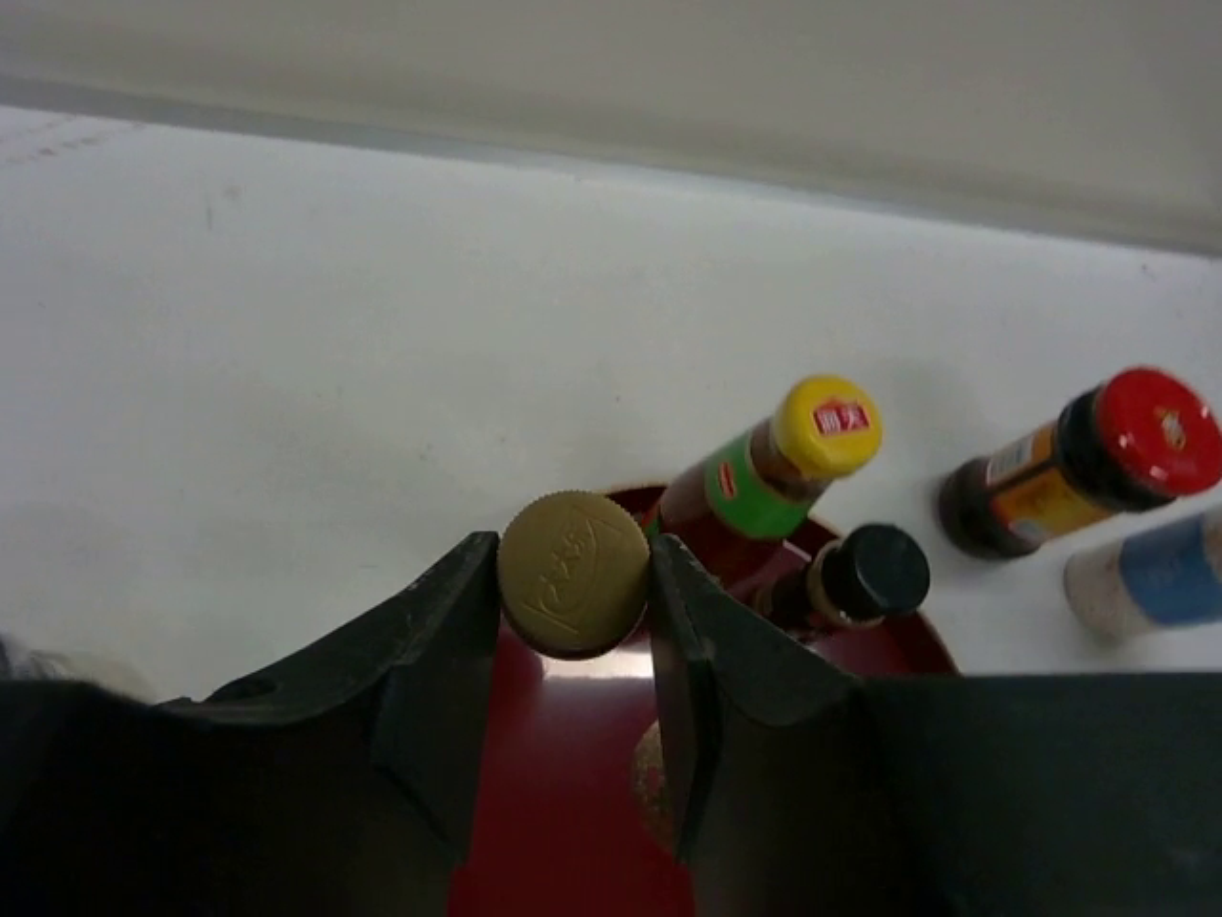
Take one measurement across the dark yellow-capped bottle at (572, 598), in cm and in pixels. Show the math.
Real span ≈ 2.9 cm
Edge pixels: (572, 491), (572, 658)
Span in the image = 658 − 491 = 167 px
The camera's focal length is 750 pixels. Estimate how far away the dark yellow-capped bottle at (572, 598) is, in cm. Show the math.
Depth = focal length × real span / span in the image = 750 × 2.9 / 167 = 13.0 cm
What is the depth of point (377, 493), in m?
0.39
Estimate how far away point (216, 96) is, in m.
0.47
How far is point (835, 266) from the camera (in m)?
0.52
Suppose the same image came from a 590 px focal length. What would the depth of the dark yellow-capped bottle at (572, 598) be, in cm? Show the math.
Depth = focal length × real span / span in the image = 590 × 2.9 / 167 = 10.2 cm
